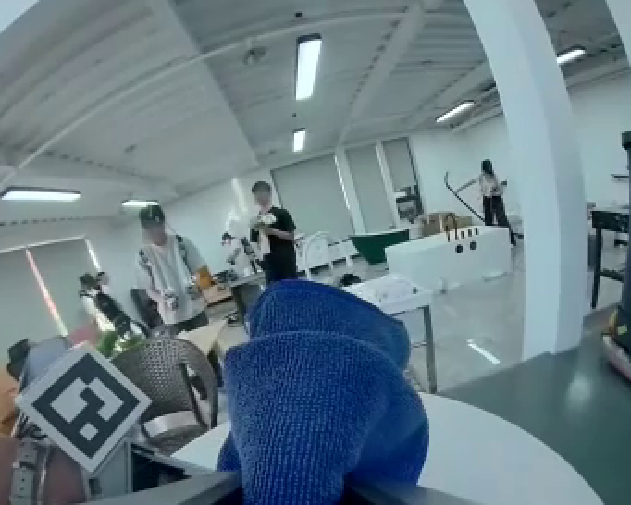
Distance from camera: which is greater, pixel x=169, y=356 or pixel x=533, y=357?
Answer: pixel x=533, y=357
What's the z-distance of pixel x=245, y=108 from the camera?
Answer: 12.0 ft
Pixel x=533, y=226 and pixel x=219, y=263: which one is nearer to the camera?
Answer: pixel x=533, y=226
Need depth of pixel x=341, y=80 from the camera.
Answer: 12.1 ft
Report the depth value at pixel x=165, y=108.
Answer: 9.2 ft
